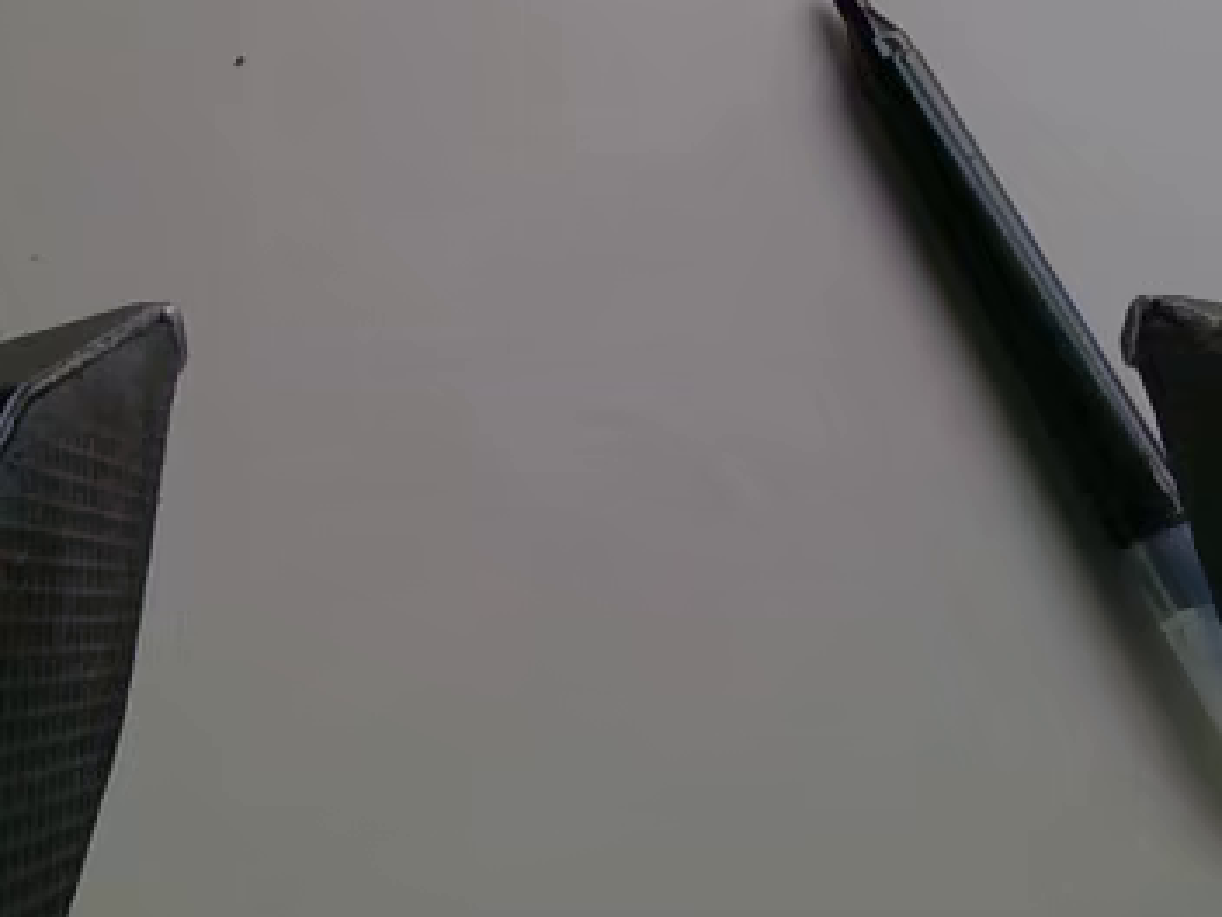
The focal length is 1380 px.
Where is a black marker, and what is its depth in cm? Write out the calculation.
Pixel: (1116, 463)
Edges: (1026, 394), (1101, 351)
Size in the image = √((1101 - 1026)² + (394 - 351)²) = 86 px
True size ≈ 1.2 cm
Distance = focal length · true size / size in the image = 1380 · 1.2 / 86 = 19.3 cm
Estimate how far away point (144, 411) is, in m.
0.096
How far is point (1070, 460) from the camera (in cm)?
19.3
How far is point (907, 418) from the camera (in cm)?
20.0
